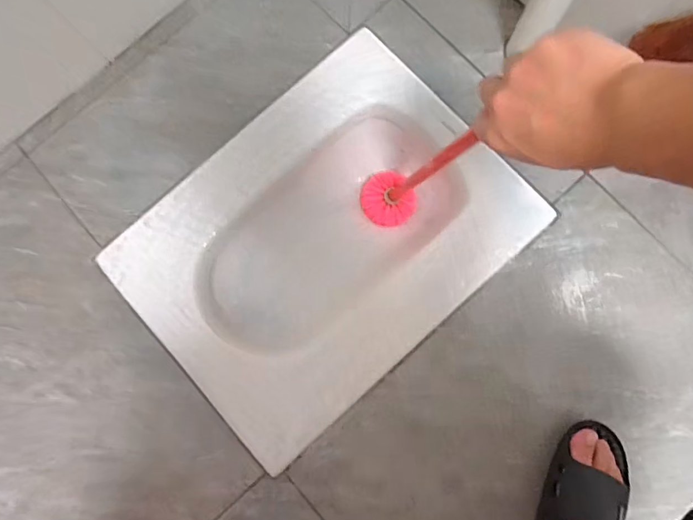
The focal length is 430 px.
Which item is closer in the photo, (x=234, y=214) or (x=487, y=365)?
(x=487, y=365)

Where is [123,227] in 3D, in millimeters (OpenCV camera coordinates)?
(-334, -48, 660)

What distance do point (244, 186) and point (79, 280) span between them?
0.274 meters

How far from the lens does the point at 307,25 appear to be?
68.6 cm

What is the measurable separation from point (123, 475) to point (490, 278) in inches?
21.94

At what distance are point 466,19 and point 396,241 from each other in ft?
1.197

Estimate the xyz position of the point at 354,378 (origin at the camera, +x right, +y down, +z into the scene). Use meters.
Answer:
(0.012, 0.163, 0.594)

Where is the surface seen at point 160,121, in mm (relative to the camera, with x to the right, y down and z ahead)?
(-289, -215, 682)

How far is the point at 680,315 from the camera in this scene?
0.580 m

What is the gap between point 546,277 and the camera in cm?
60.2

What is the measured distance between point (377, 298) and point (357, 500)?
0.871ft

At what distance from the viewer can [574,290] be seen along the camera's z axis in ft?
1.960

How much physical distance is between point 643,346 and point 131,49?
872 mm

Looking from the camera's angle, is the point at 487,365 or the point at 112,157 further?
the point at 112,157

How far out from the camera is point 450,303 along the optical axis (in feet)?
1.988

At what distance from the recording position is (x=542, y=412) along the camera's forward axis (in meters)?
0.577

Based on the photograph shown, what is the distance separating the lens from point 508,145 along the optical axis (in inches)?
11.83

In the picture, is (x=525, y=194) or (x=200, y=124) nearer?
(x=525, y=194)

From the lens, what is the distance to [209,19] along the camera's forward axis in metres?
0.699

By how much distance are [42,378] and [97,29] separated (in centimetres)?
51.2

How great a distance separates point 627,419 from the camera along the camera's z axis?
56.6cm
